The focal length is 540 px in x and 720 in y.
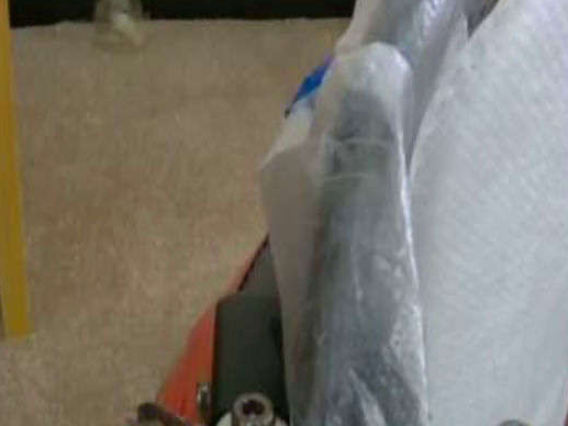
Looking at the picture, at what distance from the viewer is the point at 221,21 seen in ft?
3.46

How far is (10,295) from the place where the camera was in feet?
1.66

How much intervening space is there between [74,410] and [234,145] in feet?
1.38

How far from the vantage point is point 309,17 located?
1.17m

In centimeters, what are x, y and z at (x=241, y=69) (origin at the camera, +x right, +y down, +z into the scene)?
(-7.8, -18.9, 97.4)

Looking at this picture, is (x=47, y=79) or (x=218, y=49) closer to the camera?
(x=47, y=79)

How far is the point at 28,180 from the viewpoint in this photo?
0.67 m

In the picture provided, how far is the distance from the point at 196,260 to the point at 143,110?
9.74 inches

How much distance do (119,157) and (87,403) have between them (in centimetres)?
31.2

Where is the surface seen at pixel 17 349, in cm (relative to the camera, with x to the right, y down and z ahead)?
(-27.3, 10.4, 52.2)

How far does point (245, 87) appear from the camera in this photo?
943 mm

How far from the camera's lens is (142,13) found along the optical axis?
96.8 cm

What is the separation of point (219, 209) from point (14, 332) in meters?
0.30

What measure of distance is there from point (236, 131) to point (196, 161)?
101 mm

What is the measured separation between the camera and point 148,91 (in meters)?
0.86

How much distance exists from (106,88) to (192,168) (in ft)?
0.60

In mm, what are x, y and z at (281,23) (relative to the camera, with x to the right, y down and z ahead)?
(-7, -287, 1126)

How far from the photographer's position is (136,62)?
35.19 inches

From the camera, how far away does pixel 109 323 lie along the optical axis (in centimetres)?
57.3
